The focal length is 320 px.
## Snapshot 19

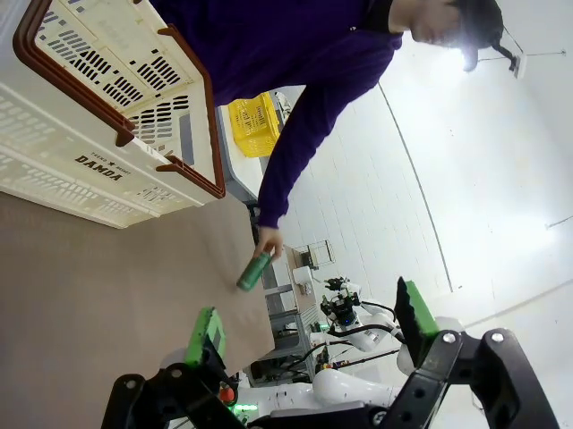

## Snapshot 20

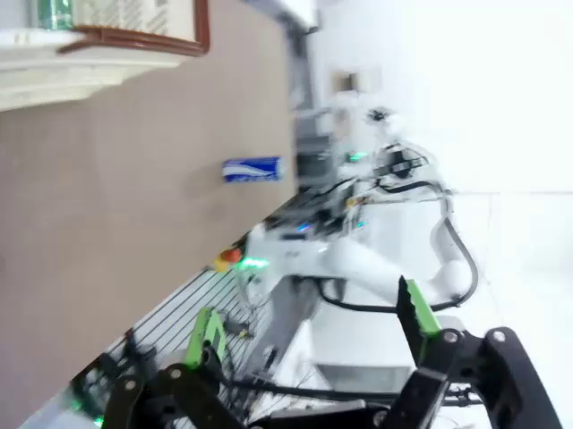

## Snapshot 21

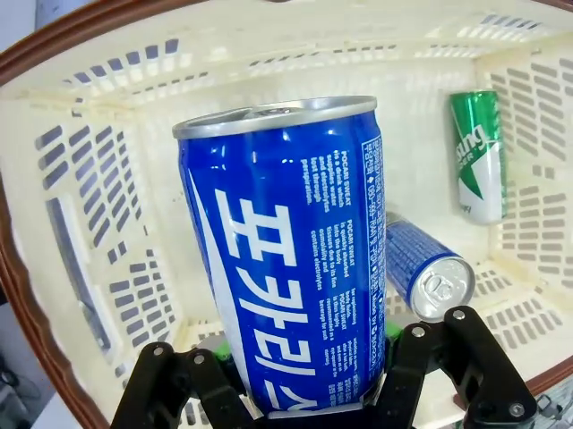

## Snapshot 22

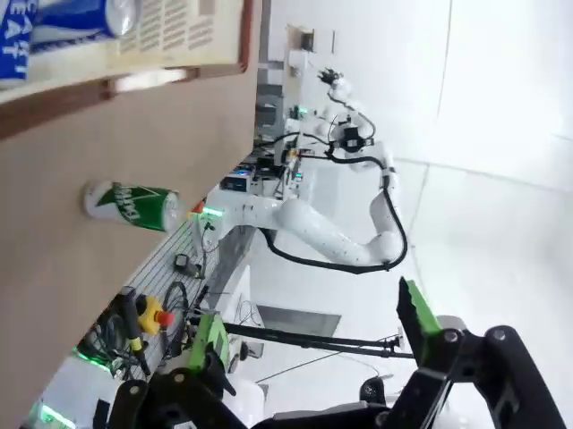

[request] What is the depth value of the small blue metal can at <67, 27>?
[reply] 19 centimetres.
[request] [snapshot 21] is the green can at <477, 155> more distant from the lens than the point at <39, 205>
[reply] Yes.
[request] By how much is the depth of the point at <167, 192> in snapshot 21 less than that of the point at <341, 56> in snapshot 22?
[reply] 350 centimetres.
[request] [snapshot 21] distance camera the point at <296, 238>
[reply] 7 centimetres.
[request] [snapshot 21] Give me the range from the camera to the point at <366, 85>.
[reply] 29 centimetres.
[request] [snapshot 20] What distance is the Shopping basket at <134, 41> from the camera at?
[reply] 19 centimetres.
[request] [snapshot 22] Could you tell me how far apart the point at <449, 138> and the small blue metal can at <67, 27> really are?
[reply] 451 centimetres.
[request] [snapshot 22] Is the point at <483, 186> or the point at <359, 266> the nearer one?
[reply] The point at <359, 266>.
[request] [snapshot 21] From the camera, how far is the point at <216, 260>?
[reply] 8 centimetres.
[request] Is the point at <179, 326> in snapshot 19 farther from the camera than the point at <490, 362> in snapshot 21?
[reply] Yes.
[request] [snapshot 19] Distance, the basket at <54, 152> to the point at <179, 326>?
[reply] 46 centimetres.
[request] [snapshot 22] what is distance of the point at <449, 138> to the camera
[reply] 390 centimetres.
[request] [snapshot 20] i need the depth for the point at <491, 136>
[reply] 340 centimetres.
